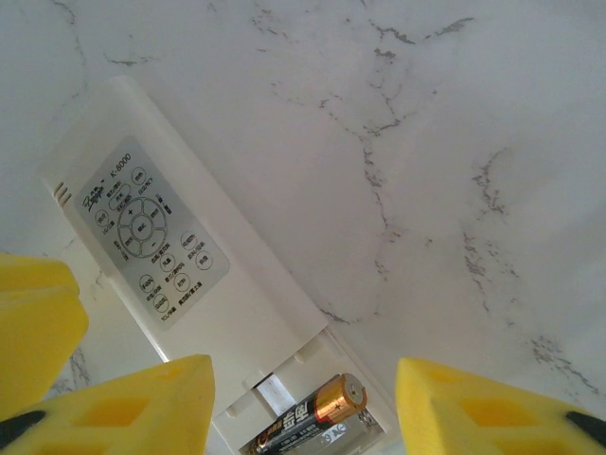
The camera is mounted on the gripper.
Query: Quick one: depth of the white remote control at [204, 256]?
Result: It's 4.7in away.
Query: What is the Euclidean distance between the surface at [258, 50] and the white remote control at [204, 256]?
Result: About 3.0in apart.
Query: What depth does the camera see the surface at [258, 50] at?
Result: Maybe 5.3in.
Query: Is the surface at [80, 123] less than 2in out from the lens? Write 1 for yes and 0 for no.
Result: 0
